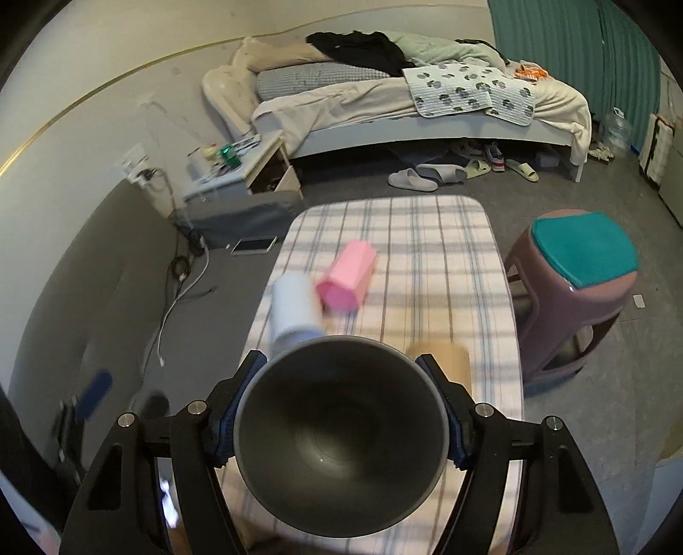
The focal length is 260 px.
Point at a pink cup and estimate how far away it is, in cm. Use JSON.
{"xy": [342, 287], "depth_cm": 34.1}
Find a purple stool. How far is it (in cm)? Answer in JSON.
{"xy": [563, 309], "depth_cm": 36.7}
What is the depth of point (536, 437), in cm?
5.7
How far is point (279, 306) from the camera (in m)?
0.339
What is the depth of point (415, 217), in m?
0.467
